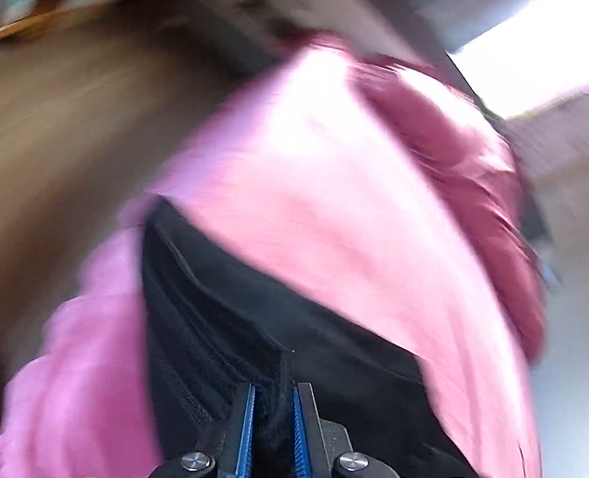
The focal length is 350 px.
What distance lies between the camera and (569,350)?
1724mm

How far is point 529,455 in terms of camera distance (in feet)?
2.700

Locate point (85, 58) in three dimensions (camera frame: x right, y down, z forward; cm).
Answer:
(-64.4, -61.4, 88.5)

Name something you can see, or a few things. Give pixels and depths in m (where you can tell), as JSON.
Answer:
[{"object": "pink blanket", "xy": [338, 156], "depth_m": 0.558}, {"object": "black pants", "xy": [235, 311]}]

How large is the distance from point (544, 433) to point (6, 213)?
2.496m

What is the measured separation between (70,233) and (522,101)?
2072 millimetres

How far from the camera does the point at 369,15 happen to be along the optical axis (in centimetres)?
141.9

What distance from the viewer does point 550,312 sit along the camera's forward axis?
2.063m

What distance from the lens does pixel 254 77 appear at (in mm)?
1390

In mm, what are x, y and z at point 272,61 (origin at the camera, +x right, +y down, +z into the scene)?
(-79, -741, 1332)

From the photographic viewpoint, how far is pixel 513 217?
1.451 m

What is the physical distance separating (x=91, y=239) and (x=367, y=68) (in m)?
0.950

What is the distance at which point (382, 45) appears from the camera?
1.496 metres

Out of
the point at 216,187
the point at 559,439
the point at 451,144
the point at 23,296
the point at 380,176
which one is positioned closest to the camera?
the point at 216,187

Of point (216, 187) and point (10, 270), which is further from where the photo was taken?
point (10, 270)

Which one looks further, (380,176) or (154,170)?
(154,170)

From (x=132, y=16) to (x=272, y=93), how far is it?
3.827 ft

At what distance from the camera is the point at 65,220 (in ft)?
2.057
